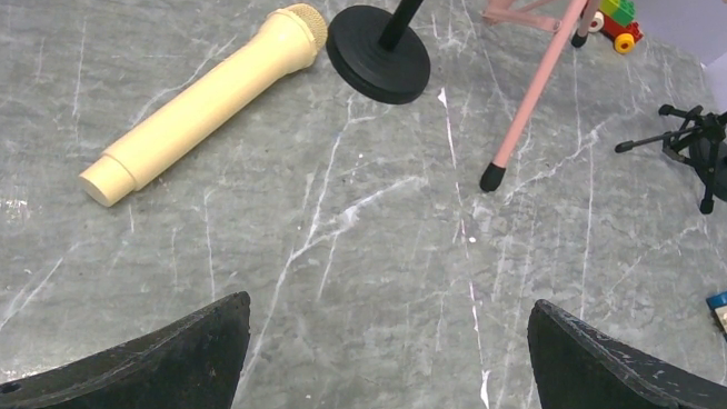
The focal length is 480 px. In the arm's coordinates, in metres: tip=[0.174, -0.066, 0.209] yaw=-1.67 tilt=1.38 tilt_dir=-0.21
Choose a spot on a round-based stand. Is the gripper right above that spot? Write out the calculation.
Round-based stand: pixel (384, 72)
Where the gripper would land: (247, 399)
Offset right in the image ~ 0.075 m
Offset up in the image ~ 0.304 m
Image right, in the arm's axes = (cos(yaw), sin(yaw)) = (cos(-1.67), sin(-1.67)) = (-0.099, -0.995)
Image up, in the arm's axes = (-sin(yaw), cos(yaw)) = (0.995, -0.099)
Move = offset right * image right + offset up * image up = 0.075 * (-0.099, -0.995) + 0.304 * (0.995, -0.099) = (0.295, -0.105) m
New position = tip + move = (0.174, -0.066) + (0.295, -0.105) = (0.469, -0.171) m
Distance to move = sqrt(0.295**2 + (-0.105)**2) = 0.313 m
Lined up (within 0.02 m)? 0.313 >= 0.02, so no
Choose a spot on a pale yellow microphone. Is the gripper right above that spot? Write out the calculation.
Pale yellow microphone: pixel (279, 52)
Where the gripper would land: (247, 399)
Offset right in the image ~ -0.025 m (measured in the arm's xy plane; from this camera angle, the point appears right of the landing spot)
Offset up in the image ~ 0.258 m
Image right, in the arm's axes = (cos(yaw), sin(yaw)) = (cos(-1.67), sin(-1.67)) = (-0.099, -0.995)
Image up, in the arm's axes = (-sin(yaw), cos(yaw)) = (0.995, -0.099)
Move = offset right * image right + offset up * image up = -0.025 * (-0.099, -0.995) + 0.258 * (0.995, -0.099) = (0.259, -0.001) m
New position = tip + move = (0.174, -0.066) + (0.259, -0.001) = (0.433, -0.067) m
Distance to move = sqrt(0.259**2 + (-0.001)**2) = 0.259 m
Lined up (within 0.02 m)? 0.259 >= 0.02, so no
